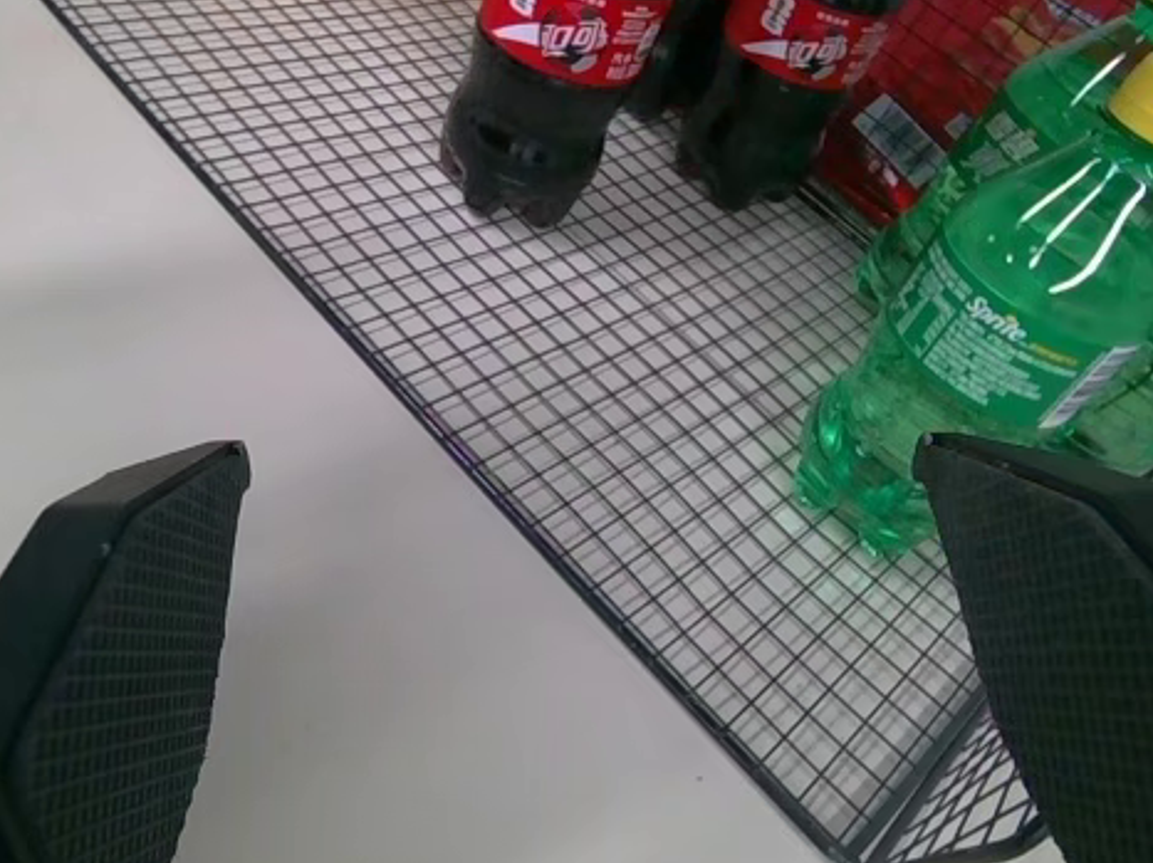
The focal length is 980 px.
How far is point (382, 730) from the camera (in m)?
0.229
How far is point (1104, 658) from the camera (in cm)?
7.3
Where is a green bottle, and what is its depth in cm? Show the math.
Location: (1037, 290)
Opposite edges: (938, 236), (1121, 367)
Size in pixels = sqrt((1121 - 938)**2 + (367 - 236)**2) = 225 px
Physical size ~ 5.9 cm
Distance from the camera = focal length * physical size / size in pixels = 980 * 5.9 / 225 = 25.7 cm
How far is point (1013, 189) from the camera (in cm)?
25.8
